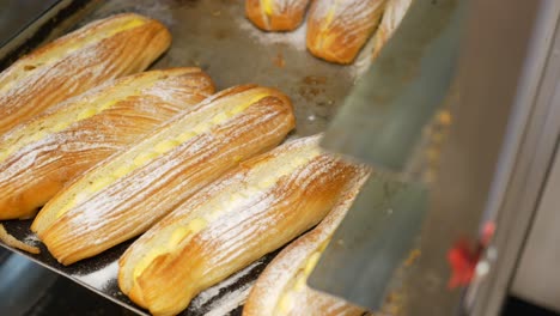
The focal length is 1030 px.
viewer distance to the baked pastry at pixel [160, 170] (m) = 0.582
